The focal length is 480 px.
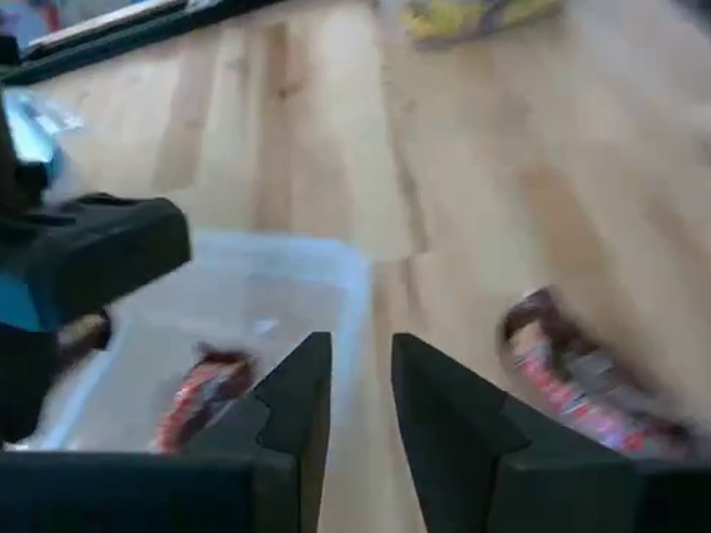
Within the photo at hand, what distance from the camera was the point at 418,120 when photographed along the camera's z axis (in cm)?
38.1

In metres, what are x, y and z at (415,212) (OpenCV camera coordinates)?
(0.038, -0.035, 0.318)

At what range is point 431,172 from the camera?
33.9 cm

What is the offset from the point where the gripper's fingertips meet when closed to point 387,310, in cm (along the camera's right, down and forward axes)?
(1.6, 0.4, 16.4)

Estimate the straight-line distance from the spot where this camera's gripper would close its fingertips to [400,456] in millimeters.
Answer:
131

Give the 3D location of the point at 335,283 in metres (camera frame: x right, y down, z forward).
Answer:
(-0.013, 0.010, 0.294)

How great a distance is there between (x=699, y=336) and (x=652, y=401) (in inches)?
1.67

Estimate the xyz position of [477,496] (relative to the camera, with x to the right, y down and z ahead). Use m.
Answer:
(0.016, 0.030, 0.063)

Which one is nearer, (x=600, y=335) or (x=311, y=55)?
(x=600, y=335)

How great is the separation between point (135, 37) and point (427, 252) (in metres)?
0.563

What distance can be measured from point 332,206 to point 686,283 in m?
0.207

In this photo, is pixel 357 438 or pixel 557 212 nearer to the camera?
pixel 357 438

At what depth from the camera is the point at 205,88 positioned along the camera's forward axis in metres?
0.502

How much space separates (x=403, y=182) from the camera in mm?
339

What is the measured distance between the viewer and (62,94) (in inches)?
23.16

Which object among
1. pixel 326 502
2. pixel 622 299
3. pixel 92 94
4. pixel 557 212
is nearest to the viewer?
pixel 326 502

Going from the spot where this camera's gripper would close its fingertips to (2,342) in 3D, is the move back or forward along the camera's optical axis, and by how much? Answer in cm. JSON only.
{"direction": "forward", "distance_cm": 3.6}

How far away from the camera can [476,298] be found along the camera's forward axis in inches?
10.51

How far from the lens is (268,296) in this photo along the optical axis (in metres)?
0.299

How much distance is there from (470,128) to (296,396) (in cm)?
32.7

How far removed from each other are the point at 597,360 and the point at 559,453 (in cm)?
17.7

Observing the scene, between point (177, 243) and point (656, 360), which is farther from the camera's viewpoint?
point (656, 360)

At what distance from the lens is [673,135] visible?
1.022 ft

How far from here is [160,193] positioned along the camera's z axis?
399 mm

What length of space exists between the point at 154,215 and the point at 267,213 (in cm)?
21.9

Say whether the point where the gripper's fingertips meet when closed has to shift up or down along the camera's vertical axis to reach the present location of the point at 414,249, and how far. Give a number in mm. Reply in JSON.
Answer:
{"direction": "up", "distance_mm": 31}

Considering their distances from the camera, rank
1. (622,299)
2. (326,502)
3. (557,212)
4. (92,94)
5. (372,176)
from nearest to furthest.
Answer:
(326,502)
(622,299)
(557,212)
(372,176)
(92,94)
